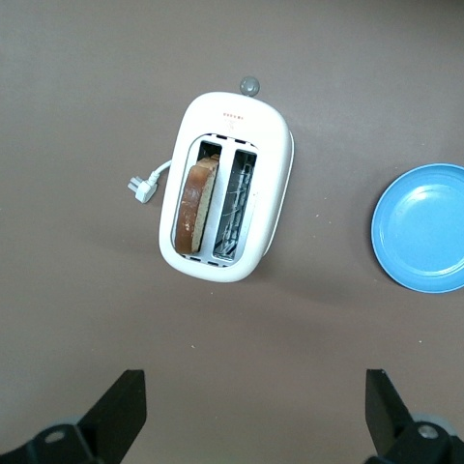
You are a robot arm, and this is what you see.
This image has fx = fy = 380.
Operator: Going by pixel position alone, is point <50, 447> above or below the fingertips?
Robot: In the picture, point <50, 447> is below the fingertips.
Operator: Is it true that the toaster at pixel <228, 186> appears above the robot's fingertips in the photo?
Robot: Yes.
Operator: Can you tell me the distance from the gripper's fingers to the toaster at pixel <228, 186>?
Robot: Around 30.3 cm, I'd say.
